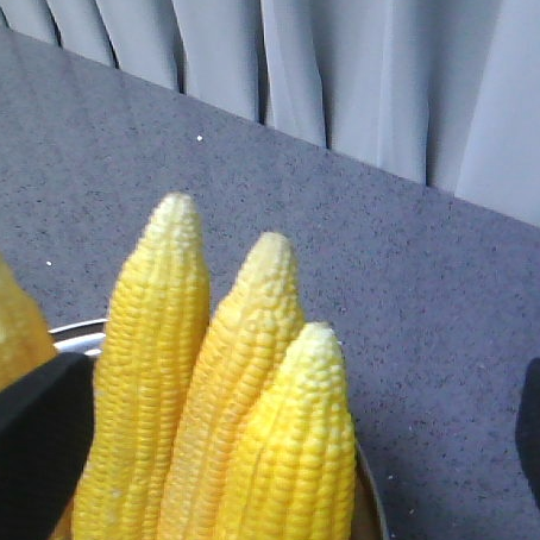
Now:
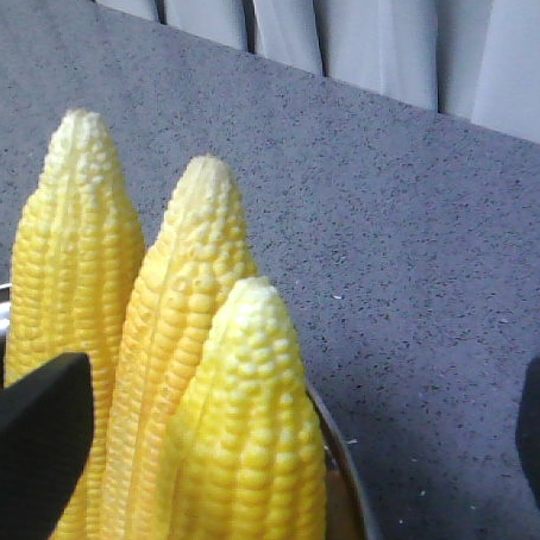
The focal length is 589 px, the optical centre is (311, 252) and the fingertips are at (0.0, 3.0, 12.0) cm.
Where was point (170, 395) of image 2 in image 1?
[236, 408]
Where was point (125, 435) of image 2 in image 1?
[196, 441]
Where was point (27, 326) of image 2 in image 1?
[120, 355]
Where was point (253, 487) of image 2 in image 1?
[311, 467]
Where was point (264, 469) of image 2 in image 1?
[319, 455]
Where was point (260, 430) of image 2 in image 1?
[318, 428]
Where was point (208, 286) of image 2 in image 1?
[271, 327]
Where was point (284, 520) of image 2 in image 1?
[330, 494]
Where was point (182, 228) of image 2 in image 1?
[254, 285]
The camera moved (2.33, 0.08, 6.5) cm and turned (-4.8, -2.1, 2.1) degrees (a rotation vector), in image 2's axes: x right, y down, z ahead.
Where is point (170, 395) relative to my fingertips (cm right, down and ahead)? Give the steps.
Match in image 1: (236, 408)
Lens distortion: small
Corrected for the turn = (236, 408) rotated by (4.8, 2.1, -2.1) degrees = (264, 358)
Parallax in x = 264 - 170 = 94 px
Pixels from centre = 264 - 311 = -47 px
Depth = (focal length * move right - pixels from centre * move ahead) / parallax = (589 * 2.33 - (-47) * 6.5) / 94 = (1372.37 - (-305.5)) / 94 = 1677.87 / 94 = 17.8 cm
Right of the camera = (x - centre x) * depth / focal length = (170 - 311) * 17.8 / 589 = -4.3 cm
Down from the camera = (y - centre y) * depth / focal length = (395 - 252) * 17.8 / 589 = 4.3 cm
Offset = (right, down, depth) - fingertips = (-4.3, 4.3, 17.8) - (0.0, 3.0, 12.0) = (-4.3, 1.3, 5.8) cm
Would the fingertips close on that exact spot? no
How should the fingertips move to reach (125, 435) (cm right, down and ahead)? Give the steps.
Match in image 1: (196, 441)
Lens distortion: small
Corrected for the turn = (196, 441) rotated by (4.8, 2.1, -2.1) degrees = (227, 390)
Parallax in x = 227 - 125 = 102 px
Pixels from centre = 227 - 311 = -84 px
Depth = (focal length * move right - pixels from centre * move ahead) / parallax = (589 * 2.33 - (-84) * 6.5) / 102 = (1372.37 - (-546)) / 102 = 1918.37 / 102 = 18.8 cm
Right of the camera = (x - centre x) * depth / focal length = (125 - 311) * 18.8 / 589 = -5.9 cm
Down from the camera = (y - centre y) * depth / focal length = (435 - 252) * 18.8 / 589 = 5.8 cm
Offset = (right, down, depth) - fingertips = (-5.9, 5.8, 18.8) - (0.0, 3.0, 12.0) = (-5.9, 2.8, 6.8) cm
Would the fingertips close on that exact spot? no
